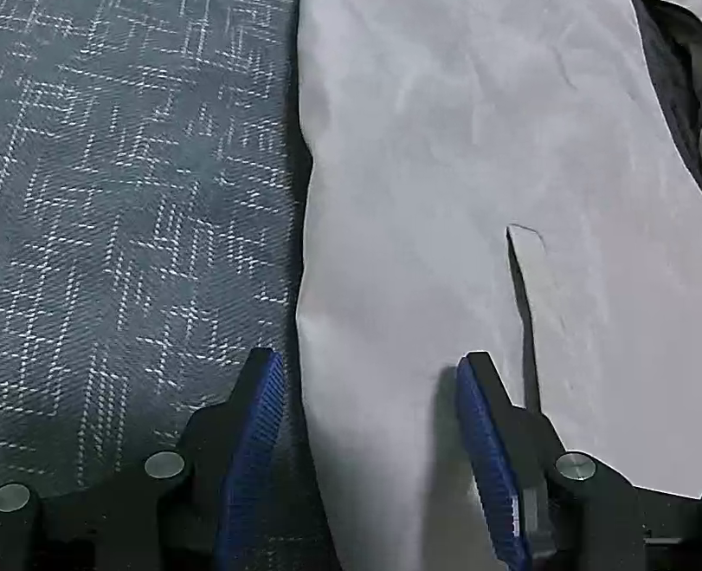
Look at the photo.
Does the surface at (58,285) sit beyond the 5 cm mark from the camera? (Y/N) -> Y
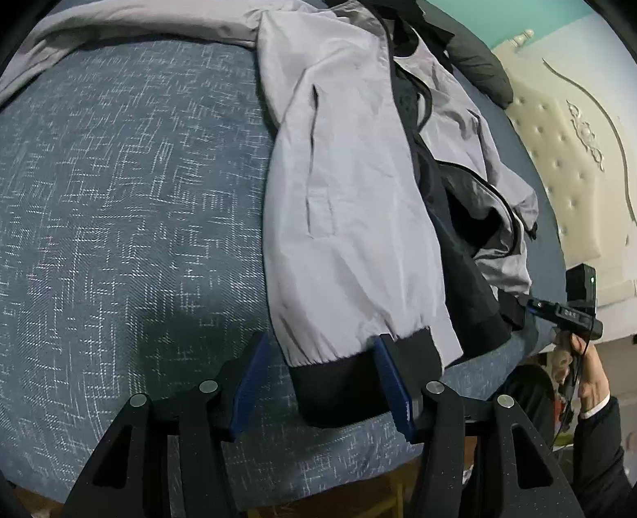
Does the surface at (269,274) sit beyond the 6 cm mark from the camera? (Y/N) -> Y
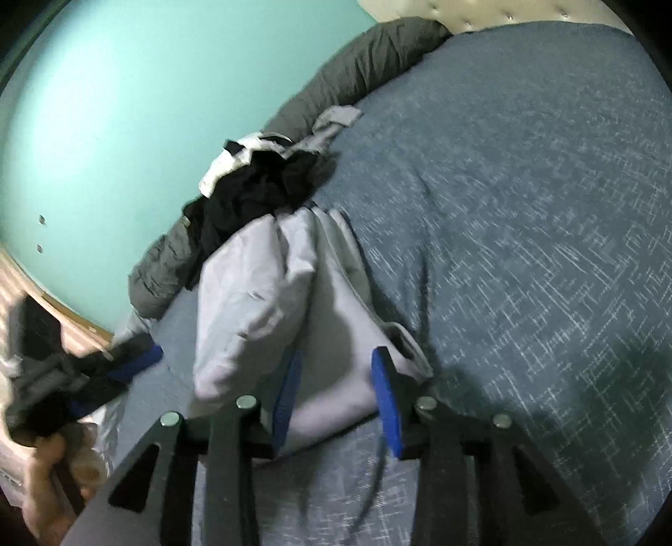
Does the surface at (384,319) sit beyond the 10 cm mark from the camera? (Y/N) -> Y
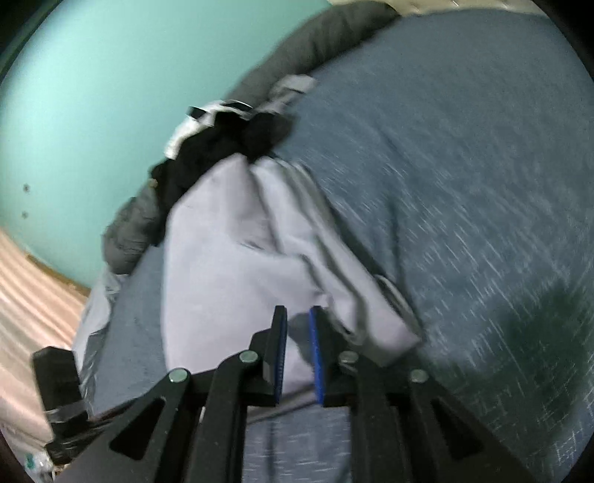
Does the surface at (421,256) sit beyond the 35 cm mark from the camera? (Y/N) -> N
